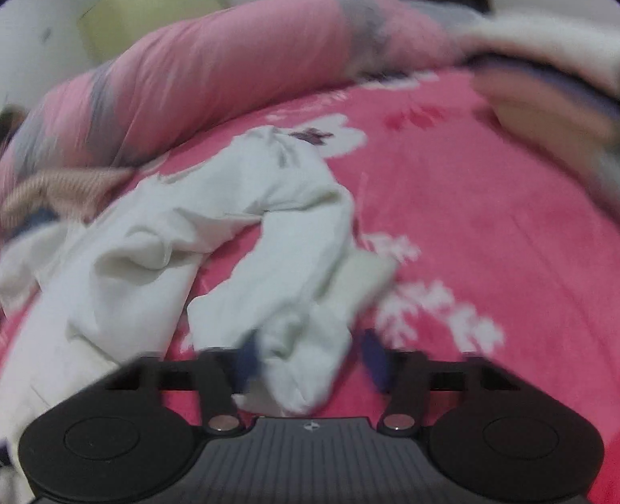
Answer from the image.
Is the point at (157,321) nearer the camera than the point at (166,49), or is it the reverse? The point at (157,321)
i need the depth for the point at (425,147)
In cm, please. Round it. 33cm
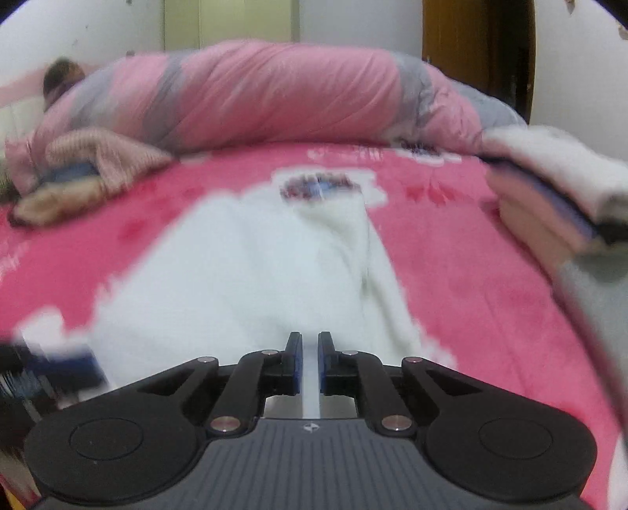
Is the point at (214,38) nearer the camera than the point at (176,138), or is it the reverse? The point at (176,138)
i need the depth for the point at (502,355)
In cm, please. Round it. 20cm
